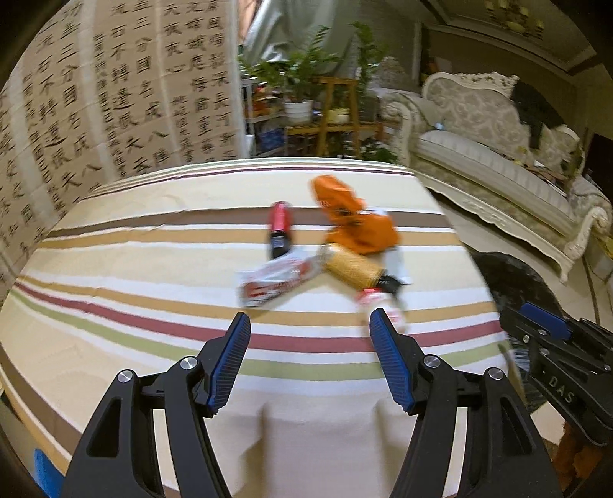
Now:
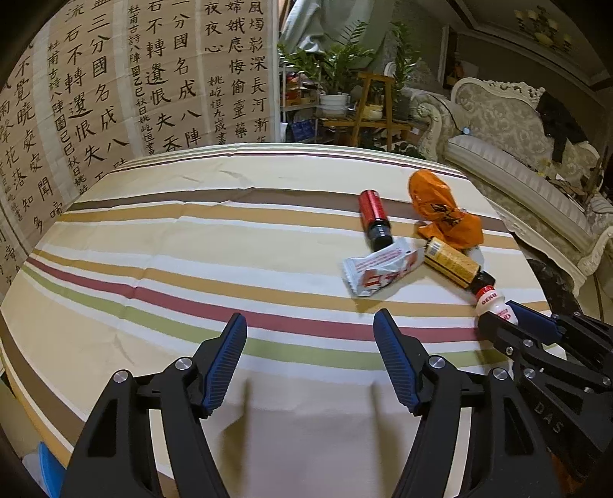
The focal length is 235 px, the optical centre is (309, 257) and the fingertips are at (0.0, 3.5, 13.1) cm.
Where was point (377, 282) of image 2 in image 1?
[263, 293]
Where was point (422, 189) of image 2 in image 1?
[325, 195]
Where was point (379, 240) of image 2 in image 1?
[275, 251]
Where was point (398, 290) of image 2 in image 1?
[288, 299]
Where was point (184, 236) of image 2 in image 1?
[127, 259]
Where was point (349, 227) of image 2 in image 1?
[256, 240]
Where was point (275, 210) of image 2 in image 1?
[198, 230]
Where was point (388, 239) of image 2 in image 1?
[283, 249]
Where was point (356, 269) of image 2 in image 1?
[241, 282]
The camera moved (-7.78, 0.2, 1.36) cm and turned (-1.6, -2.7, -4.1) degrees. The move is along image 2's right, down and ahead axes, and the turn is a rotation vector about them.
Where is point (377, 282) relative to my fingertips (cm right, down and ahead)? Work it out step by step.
Same point in image 1: (263, 293)
Lens distortion: small
Without the rotation = (263, 293) rotated by (1.6, 2.7, 4.1) degrees = (272, 283)
Parallax in x = 272 - 377 = -105 px
Pixels from centre = 272 - 309 = -37 px
Depth = (focal length * move right - pixels from centre * move ahead) / parallax = (235 * (-7.78) - (-37) * 1.36) / (-105) = (-1828.3 - (-50.32)) / (-105) = -1777.98 / (-105) = 16.9 cm
Right of the camera ≈ 5.1 cm
Down from the camera ≈ 1.9 cm
Offset = (right, down, depth) - fingertips = (5.1, 1.9, 16.9) - (0.0, 3.5, 13.1) = (5.1, -1.6, 3.8) cm
Between the fingers? no
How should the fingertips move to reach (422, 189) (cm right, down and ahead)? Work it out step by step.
Same point in image 1: (325, 195)
Lens distortion: too large to triangulate
Depth ≈ 19.8 cm
Right of the camera ≈ 10.7 cm
Down from the camera ≈ -6.4 cm
Offset = (right, down, depth) - fingertips = (10.7, -6.4, 19.8) - (0.0, 3.5, 13.1) = (10.7, -9.9, 6.7) cm
Between the fingers? no
